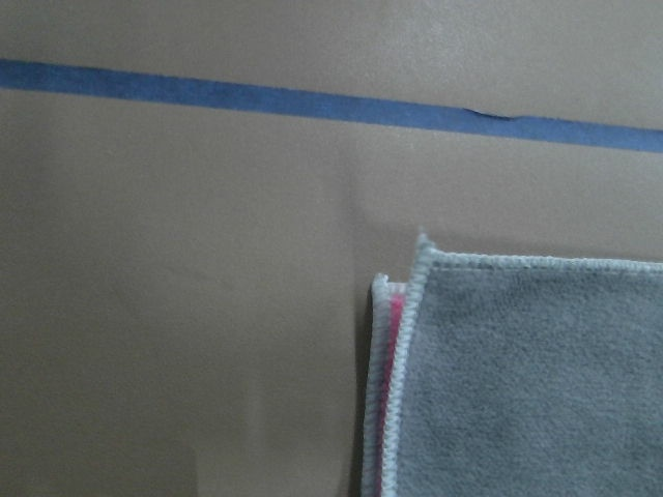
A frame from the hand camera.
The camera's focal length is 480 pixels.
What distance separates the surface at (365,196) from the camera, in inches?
7.1 in
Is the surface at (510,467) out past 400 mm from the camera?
no
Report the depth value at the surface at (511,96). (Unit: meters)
0.197 m
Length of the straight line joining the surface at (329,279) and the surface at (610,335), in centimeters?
11.4 cm
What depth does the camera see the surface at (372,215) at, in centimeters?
18.0 cm
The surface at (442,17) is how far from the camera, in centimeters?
19.6 cm
